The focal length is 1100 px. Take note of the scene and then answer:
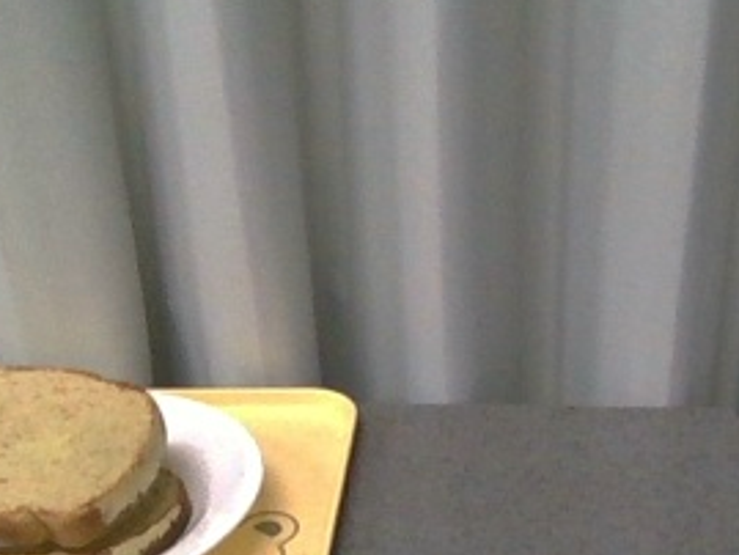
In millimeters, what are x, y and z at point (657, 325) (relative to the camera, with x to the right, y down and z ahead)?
(183, 30, 683)

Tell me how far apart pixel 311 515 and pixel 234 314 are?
165 millimetres

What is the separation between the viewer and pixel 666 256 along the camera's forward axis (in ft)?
2.184

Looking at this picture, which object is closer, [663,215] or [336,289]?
[663,215]

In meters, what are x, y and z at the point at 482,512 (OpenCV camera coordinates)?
(0.063, 0.131, 0.601)

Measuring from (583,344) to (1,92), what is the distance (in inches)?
14.92

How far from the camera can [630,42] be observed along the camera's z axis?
632mm

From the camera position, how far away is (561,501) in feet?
1.987

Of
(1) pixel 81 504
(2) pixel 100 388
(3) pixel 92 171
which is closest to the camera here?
(1) pixel 81 504

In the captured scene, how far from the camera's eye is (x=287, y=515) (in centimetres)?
60.1

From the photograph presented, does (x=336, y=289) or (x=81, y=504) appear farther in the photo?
(x=336, y=289)

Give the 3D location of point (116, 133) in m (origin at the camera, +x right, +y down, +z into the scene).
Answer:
(-0.152, -0.085, 0.707)

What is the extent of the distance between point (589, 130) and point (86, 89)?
0.975ft

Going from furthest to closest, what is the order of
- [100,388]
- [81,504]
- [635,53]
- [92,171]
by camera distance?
[92,171] → [635,53] → [100,388] → [81,504]

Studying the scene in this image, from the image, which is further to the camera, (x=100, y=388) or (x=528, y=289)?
(x=528, y=289)

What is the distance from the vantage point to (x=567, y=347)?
72.5 centimetres

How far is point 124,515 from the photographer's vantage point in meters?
0.517

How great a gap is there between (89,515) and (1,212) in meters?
0.253

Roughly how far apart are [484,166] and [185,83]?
0.594 feet

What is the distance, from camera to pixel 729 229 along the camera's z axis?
677 millimetres

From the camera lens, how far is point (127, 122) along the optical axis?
0.707m

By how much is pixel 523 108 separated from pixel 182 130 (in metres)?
0.204

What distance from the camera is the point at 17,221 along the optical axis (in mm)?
690
